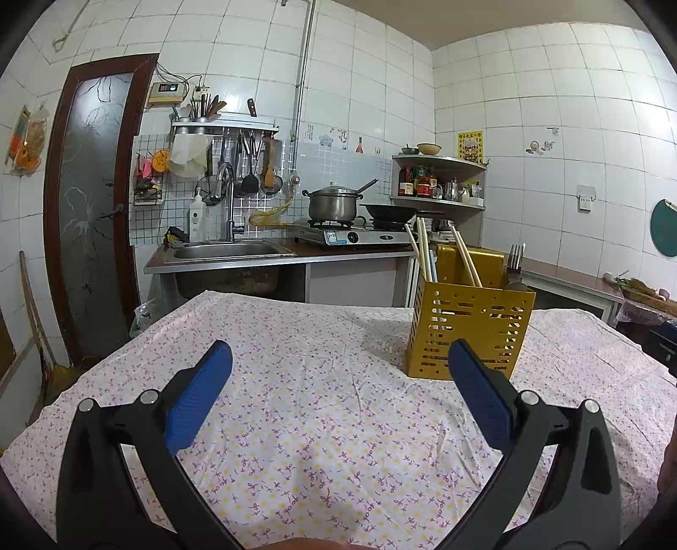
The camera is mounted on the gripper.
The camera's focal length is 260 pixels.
The depth at the table located at (x=317, y=381) is 28.9 cm.
The vector from the wok located at (x=389, y=212) to the corner shelf located at (x=440, y=182) has a length of 79.5 cm.
From the steel pot located at (x=334, y=203) to the table located at (x=317, y=381) it is 104.7 cm.
